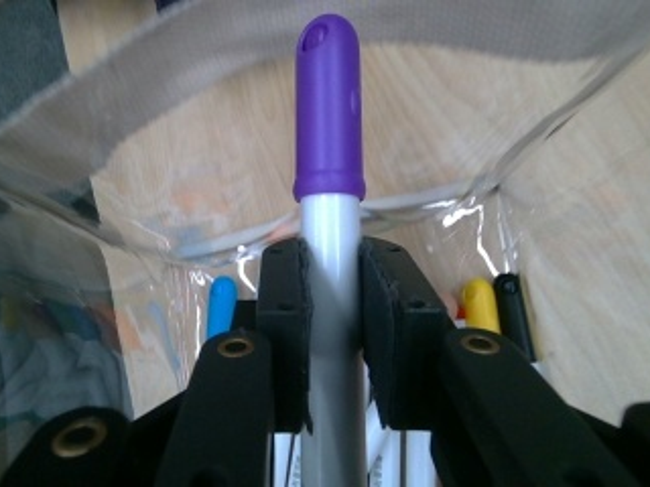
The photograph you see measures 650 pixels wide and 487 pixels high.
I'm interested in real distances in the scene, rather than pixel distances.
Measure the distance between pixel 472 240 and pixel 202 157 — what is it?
172 mm

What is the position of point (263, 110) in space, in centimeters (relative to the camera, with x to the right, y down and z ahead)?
(-4.0, -8.6, 28.2)

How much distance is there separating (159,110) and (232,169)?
0.503 ft

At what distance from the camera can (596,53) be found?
0.119m

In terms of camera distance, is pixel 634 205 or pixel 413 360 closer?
pixel 413 360

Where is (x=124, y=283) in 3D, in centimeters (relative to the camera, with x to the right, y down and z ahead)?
(-12.3, 2.4, 26.3)

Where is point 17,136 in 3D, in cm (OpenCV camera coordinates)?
(-7.1, -2.5, 9.6)

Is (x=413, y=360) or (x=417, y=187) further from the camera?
(x=417, y=187)

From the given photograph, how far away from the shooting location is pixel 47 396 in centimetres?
26.1

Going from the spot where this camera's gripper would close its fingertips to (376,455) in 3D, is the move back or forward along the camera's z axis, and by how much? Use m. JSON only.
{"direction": "forward", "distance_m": 0.112}

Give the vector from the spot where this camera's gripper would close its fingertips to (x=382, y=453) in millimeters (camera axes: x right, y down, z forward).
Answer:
(28, 99, 112)

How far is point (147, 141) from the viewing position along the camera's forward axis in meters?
0.280

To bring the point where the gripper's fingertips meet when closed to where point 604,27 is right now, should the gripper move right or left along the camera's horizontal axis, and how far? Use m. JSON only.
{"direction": "right", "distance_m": 0.067}

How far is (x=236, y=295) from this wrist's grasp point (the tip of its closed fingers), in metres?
0.146

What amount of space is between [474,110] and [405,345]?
24.0cm

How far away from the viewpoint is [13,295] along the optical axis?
11.30 inches

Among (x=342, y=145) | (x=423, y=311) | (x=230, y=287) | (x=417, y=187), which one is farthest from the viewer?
(x=417, y=187)

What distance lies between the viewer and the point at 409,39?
0.427 feet

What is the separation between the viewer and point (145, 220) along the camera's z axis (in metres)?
0.270

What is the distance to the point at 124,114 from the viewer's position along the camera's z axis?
0.373ft

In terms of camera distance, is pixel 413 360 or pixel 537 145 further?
pixel 537 145

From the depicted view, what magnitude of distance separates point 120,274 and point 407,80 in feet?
0.709

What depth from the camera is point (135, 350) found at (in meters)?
0.254

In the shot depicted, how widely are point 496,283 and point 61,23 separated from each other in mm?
338

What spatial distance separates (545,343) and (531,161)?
0.105m

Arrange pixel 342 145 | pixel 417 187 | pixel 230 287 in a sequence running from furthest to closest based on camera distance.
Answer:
pixel 417 187, pixel 230 287, pixel 342 145

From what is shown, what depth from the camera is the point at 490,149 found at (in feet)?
0.887
